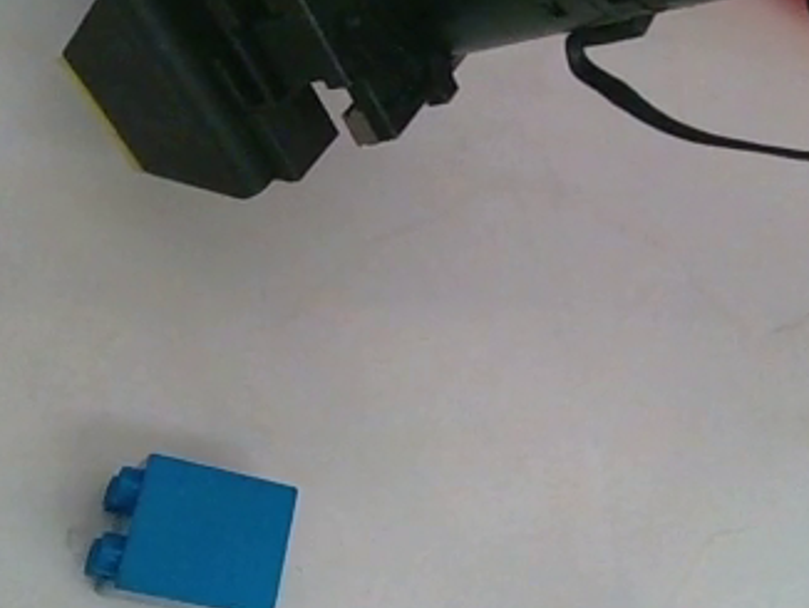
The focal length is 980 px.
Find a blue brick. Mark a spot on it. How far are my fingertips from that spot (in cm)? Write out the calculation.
Where the fingertips would meet: pixel (447, 590), depth ≈ 9.4 cm
Blue brick: pixel (199, 539), depth ≈ 23.2 cm
Ahead = object depth − fingertip depth = 23.2 − 9.4 = 13.8 cm
Right of the fingertips ≈ -5.7 cm
Down from the fingertips ≈ 4.0 cm
Distance = √(ahead² + right² + down²) = √(13.8² + (-5.7)² + 4.0²) = 15.5 cm
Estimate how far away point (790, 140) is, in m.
0.42
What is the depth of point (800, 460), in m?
0.36
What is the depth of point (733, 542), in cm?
33.7
